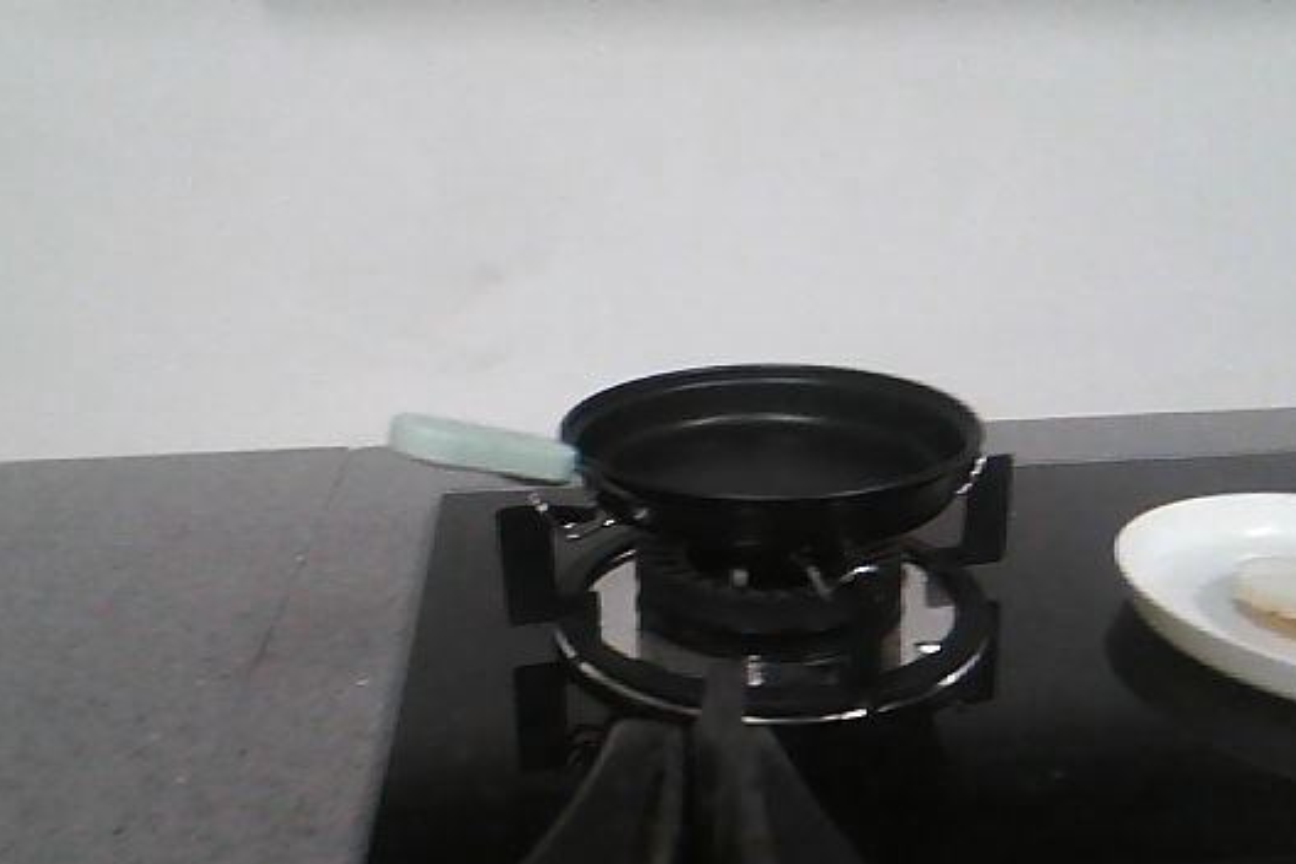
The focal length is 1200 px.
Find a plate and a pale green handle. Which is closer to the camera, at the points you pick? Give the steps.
Plate: pixel (1179, 553), depth: about 53.6 cm
Pale green handle: pixel (433, 440), depth: about 37.8 cm
Comparison: 37.8 < 53.6
Answer: pale green handle
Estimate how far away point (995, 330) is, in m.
0.755
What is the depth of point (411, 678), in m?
0.465
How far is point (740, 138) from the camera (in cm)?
68.6
